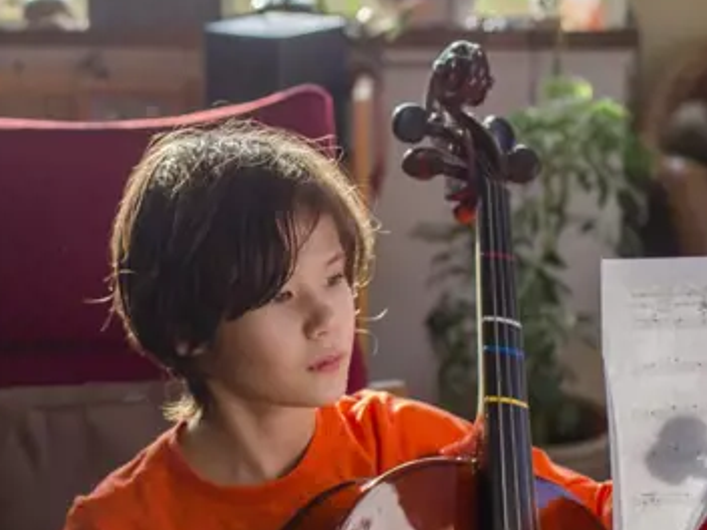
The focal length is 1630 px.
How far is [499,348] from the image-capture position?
3.87 feet

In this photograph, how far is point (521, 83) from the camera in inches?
124

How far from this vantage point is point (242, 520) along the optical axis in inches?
46.7

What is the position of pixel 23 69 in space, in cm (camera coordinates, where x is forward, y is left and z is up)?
(306, 62, 37)

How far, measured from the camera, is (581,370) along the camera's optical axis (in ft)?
11.2

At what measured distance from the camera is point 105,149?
64.2 inches

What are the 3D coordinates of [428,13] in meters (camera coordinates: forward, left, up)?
(3.14, -0.14, 0.48)

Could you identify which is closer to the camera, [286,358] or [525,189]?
[286,358]

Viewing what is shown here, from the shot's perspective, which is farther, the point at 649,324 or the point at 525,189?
the point at 525,189

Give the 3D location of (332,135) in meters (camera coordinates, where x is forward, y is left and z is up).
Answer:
(1.62, 0.02, 0.13)

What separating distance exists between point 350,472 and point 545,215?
1647 millimetres

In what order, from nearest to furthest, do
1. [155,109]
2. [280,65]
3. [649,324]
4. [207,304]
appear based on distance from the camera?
[649,324], [207,304], [280,65], [155,109]

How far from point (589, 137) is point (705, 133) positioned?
634mm

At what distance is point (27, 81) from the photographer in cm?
299

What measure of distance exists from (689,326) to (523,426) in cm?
25

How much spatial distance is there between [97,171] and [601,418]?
1.55m

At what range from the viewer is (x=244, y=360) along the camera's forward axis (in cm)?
113

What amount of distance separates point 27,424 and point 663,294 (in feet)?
2.60

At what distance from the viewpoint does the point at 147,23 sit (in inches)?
119

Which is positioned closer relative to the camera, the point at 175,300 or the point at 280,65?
the point at 175,300

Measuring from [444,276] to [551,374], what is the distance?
28 centimetres

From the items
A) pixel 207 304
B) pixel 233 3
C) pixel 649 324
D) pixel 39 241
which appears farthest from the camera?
pixel 233 3

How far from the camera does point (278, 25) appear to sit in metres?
2.59
